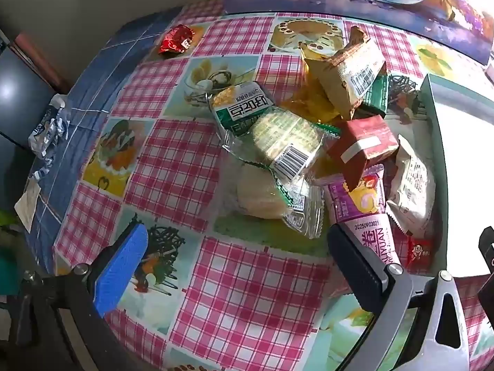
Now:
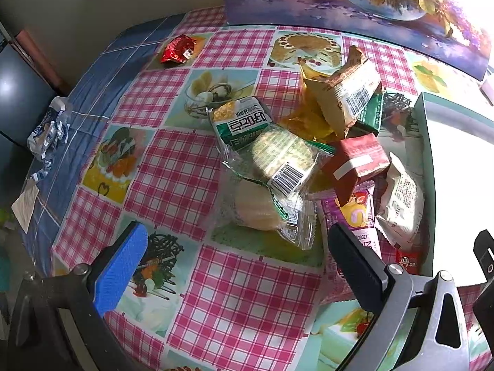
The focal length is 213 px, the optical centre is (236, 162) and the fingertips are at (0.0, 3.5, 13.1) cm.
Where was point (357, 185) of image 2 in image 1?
[366, 168]
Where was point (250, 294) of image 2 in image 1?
[255, 287]
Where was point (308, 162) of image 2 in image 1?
[313, 143]
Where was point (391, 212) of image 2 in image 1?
[403, 197]
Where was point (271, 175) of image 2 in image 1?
[274, 157]
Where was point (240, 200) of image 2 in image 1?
[242, 188]
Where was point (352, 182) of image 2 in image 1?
[360, 165]
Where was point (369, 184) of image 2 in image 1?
[378, 167]
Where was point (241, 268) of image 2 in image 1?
[245, 261]
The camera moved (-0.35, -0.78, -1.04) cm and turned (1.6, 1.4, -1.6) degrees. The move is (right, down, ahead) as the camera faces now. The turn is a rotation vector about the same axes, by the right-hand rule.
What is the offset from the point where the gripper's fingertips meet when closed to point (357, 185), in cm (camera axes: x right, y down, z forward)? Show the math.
Match in image 1: (366, 168)
Lens distortion: too large to triangulate
Estimated depth ≈ 16.7 cm
Right of the camera ≈ 10.8 cm
Down from the camera ≈ 2.0 cm
Offset = (right, down, depth) - fingertips = (10.8, 2.0, 16.7) - (0.0, 3.5, 13.1) = (10.8, -1.5, 3.6) cm
Would closing now pinch that exact spot? no
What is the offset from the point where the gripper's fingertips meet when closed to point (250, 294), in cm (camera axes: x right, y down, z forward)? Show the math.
Match in image 1: (255, 287)
Lens distortion: too large to triangulate
Estimated depth ≈ 17.3 cm
Right of the camera ≈ 1.3 cm
Down from the camera ≈ 12.4 cm
Offset = (right, down, depth) - fingertips = (1.3, 12.4, 17.3) - (0.0, 3.5, 13.1) = (1.3, 8.9, 4.2) cm
Would closing now pinch that exact spot? no
